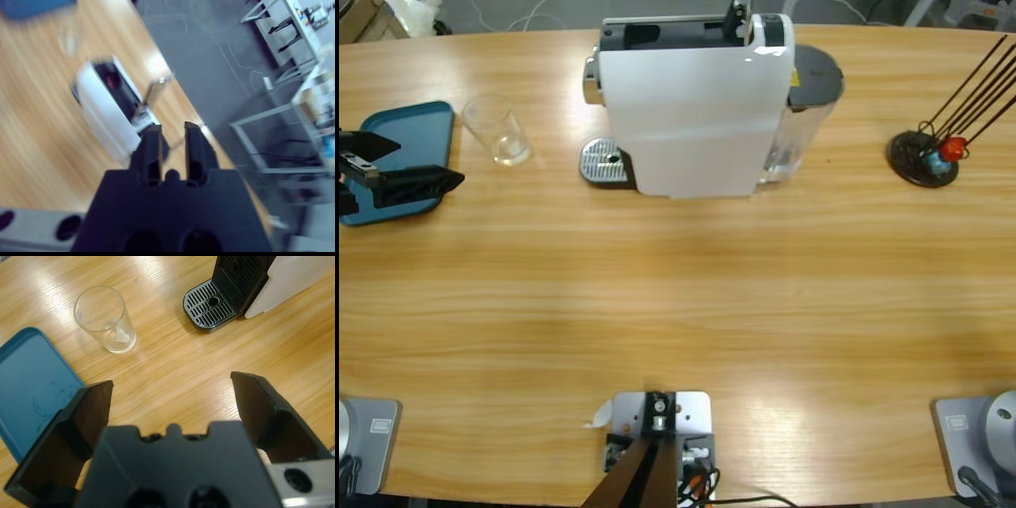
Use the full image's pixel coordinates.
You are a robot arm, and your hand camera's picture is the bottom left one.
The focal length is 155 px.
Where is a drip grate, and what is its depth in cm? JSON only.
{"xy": [208, 306], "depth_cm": 26.9}
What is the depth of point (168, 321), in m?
0.294
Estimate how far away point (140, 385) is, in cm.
27.8
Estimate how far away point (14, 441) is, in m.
0.267
